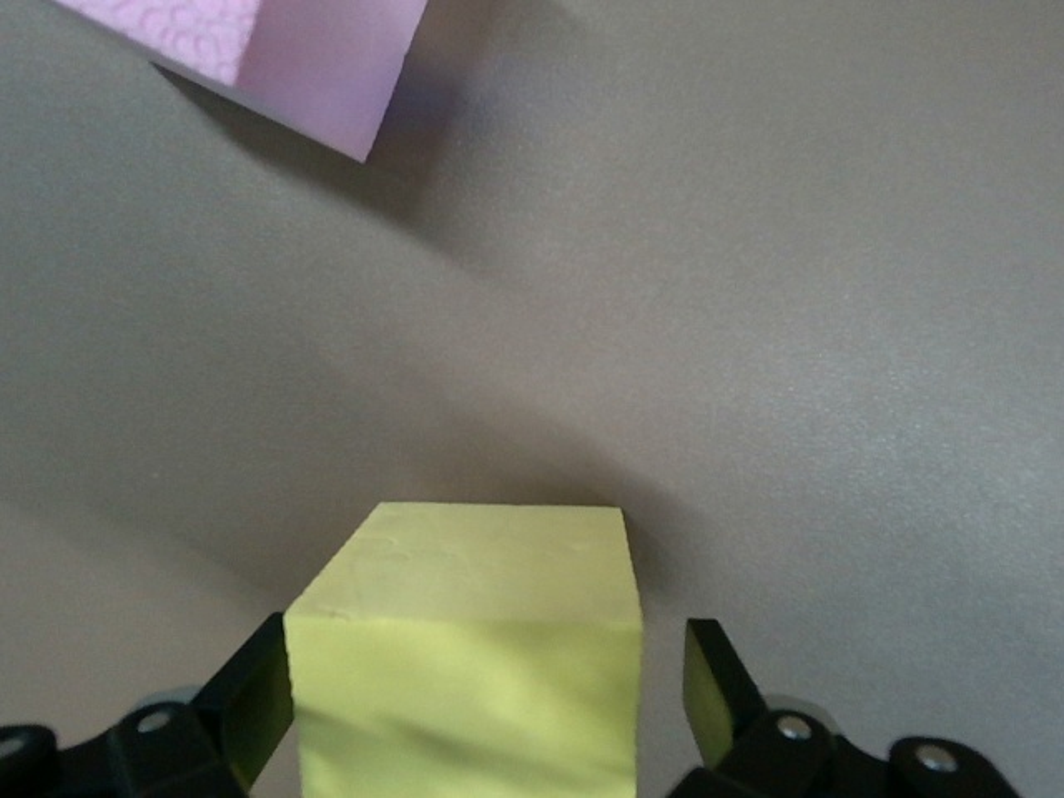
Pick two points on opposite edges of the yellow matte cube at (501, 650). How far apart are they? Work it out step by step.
True span: about 6.0 cm
Edge pixels: (288, 650), (640, 650)
Apparent span = 640 - 288 = 352 px
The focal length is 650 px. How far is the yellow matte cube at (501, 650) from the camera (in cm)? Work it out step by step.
Depth = focal length * true span / apparent span = 650 * 6.0 / 352 = 11.1 cm
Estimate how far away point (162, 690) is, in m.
0.187
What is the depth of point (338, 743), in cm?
11.4
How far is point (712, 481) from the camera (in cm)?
16.4
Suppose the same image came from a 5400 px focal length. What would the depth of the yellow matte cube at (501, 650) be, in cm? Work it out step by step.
Depth = focal length * true span / apparent span = 5400 * 6.0 / 352 = 92.0 cm
